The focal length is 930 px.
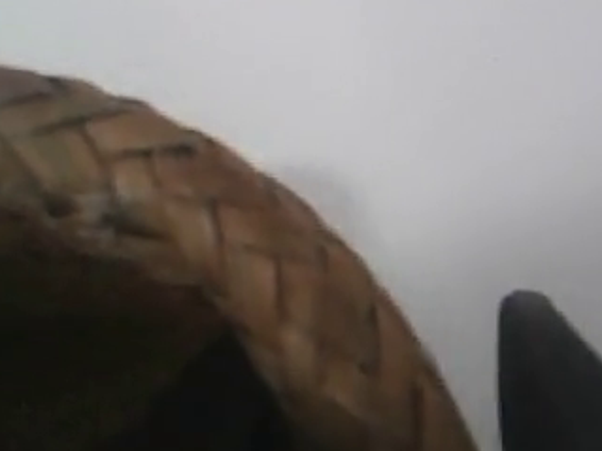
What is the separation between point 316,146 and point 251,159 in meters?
0.028

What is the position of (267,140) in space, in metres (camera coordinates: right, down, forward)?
(-0.014, -0.035, 0.401)

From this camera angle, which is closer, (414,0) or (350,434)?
(350,434)

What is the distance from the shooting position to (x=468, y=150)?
38.3 centimetres

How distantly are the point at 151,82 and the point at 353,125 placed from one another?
96 mm

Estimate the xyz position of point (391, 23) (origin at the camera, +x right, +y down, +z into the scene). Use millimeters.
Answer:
(41, -90, 412)

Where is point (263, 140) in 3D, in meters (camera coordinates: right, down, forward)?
(-0.016, -0.035, 0.401)

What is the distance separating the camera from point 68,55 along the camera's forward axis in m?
0.434

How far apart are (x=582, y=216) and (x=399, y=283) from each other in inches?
3.09

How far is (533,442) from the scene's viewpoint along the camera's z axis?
0.082 meters

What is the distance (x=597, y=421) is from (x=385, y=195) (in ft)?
0.983

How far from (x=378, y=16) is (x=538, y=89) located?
3.21 inches

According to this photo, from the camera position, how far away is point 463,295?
14.24 inches

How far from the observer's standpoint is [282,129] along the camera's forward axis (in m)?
0.402

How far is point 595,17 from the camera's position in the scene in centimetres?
39.5

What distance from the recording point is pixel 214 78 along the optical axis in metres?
0.417

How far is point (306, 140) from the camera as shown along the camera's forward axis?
0.398 metres

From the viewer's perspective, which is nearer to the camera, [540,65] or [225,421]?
[225,421]

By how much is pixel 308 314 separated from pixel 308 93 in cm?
32.5

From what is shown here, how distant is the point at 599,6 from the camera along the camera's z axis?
0.396 metres

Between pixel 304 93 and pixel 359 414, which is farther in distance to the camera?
pixel 304 93
